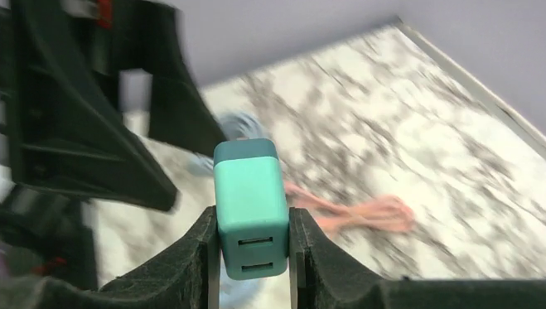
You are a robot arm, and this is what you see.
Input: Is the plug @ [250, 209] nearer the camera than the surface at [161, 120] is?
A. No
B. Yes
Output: B.
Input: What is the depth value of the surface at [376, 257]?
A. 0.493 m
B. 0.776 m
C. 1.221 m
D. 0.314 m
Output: A.
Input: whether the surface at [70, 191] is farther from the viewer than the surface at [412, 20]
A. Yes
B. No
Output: B.
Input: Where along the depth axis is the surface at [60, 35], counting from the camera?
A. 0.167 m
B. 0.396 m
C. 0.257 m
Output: A.
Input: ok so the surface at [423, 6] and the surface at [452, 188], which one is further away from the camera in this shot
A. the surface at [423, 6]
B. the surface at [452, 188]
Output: A.
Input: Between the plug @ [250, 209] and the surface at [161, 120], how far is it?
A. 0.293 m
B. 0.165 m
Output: B.
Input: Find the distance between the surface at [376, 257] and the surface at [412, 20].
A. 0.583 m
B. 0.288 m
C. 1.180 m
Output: A.
